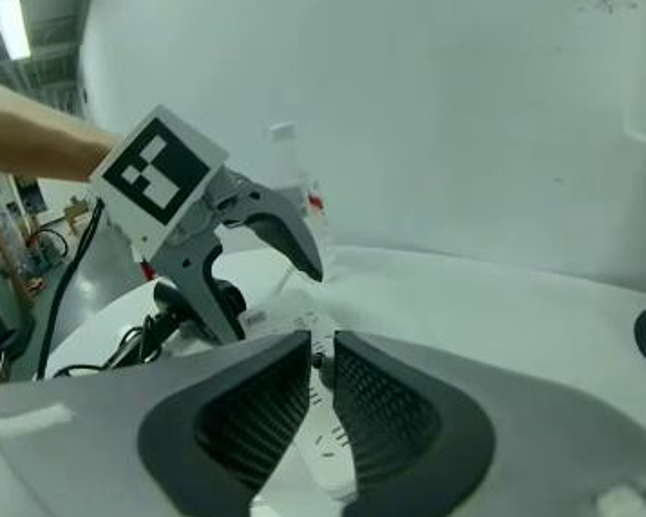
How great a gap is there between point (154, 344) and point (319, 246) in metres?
0.238

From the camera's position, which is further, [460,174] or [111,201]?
[460,174]

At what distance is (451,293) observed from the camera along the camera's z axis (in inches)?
12.65

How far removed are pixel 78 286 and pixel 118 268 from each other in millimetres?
444

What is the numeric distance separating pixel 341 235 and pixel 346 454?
15.04 inches

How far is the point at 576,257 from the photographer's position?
265 millimetres

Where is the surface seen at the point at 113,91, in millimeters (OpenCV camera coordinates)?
(-1235, -904, 1158)

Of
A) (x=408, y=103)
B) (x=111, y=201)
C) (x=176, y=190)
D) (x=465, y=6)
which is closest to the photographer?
(x=111, y=201)

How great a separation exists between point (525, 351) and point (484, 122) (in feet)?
0.817

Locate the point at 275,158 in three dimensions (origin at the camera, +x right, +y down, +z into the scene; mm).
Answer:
(-59, -122, 318)

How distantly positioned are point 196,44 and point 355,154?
524mm

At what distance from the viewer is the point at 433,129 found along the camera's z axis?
0.304m

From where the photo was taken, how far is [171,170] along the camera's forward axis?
0.156m

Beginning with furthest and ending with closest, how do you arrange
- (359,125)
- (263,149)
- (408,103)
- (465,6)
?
(263,149) → (359,125) → (408,103) → (465,6)

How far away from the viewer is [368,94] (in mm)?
333

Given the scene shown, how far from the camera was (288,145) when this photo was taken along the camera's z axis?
0.311 metres

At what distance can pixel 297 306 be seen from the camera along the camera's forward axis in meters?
0.322

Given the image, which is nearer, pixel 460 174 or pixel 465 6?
pixel 465 6

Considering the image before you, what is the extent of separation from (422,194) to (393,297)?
149 mm

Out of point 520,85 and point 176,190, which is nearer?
point 176,190

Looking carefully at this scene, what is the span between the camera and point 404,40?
0.261m

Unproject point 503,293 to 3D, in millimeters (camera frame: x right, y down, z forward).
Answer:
(213, 49, 295)

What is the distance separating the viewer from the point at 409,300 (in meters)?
0.329
